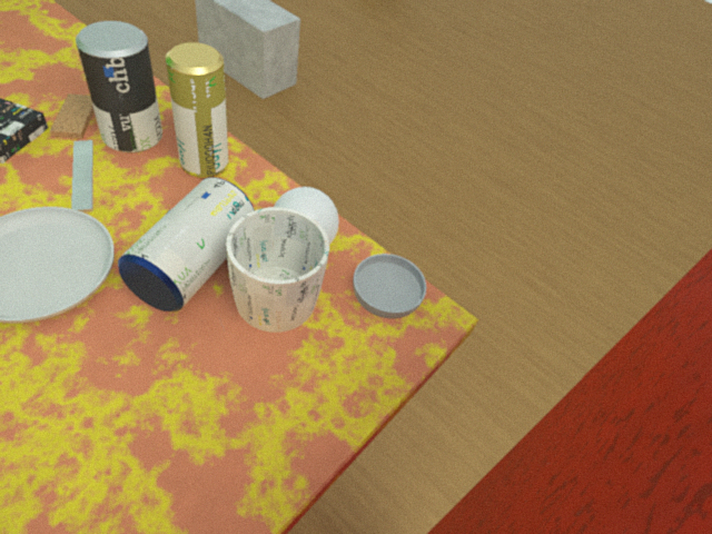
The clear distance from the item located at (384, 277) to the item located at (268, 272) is 3.5cm.
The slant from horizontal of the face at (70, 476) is 0°.
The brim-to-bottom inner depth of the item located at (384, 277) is 1.0cm.
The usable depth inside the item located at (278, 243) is 7.4cm.
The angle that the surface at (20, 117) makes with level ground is 0°.
